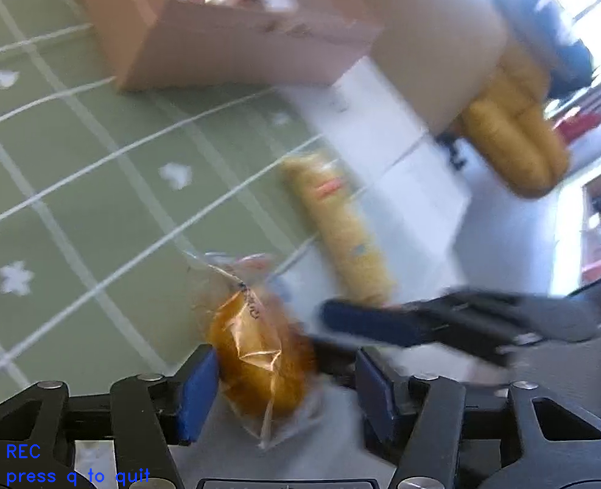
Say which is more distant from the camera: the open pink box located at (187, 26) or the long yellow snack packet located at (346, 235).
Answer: long yellow snack packet
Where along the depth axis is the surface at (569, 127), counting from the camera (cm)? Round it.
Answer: 382
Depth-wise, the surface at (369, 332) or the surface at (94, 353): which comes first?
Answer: surface at (94, 353)
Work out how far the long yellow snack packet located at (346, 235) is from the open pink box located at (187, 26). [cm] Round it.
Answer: 15
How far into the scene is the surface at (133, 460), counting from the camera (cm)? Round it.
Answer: 7
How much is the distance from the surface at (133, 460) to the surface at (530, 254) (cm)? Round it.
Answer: 300
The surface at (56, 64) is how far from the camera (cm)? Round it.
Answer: 21
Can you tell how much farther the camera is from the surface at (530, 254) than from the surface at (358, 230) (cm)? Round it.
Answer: 240
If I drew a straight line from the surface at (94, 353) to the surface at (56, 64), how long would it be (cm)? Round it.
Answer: 16
